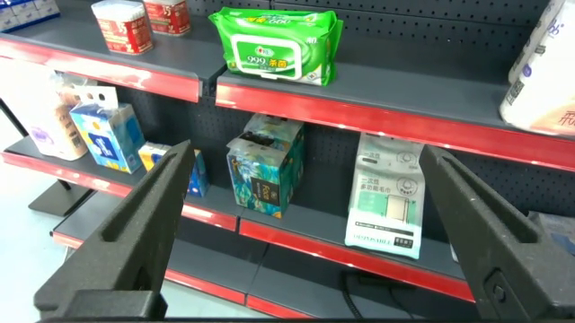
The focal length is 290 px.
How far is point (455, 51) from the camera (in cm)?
59.8
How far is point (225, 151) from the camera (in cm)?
92.5
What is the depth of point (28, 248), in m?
1.20
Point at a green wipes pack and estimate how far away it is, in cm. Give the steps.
Location: (277, 45)
Edge pixels: (222, 44), (337, 48)
Size in the image = √((337 − 222)² + (48 − 44)²) = 115 px
Real size ≈ 18.6 cm
Distance from the camera = focal length × real size ÷ size in the image = 290 × 18.6 ÷ 115 = 46.9 cm
